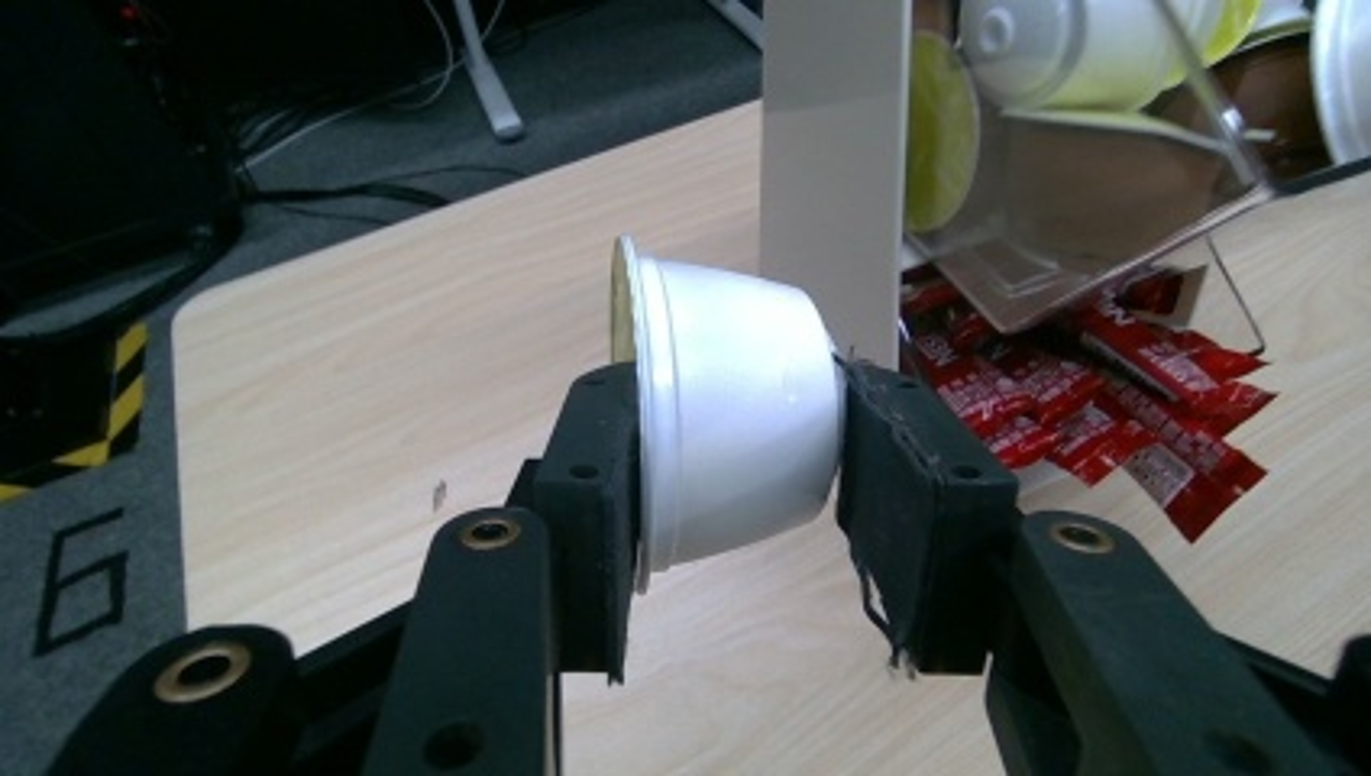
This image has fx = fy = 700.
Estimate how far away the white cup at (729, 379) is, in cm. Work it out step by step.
Actual span ≈ 4.1 cm
Edge pixels: (717, 269), (747, 542)
Span in pixels = √((747 − 717)² + (542 − 269)²) = 275 px
Distance from the camera = focal length × actual span / span in pixels = 700 × 4.1 / 275 = 10.4 cm
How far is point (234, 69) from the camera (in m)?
1.805
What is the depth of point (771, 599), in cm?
28.0
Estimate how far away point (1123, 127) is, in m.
0.146
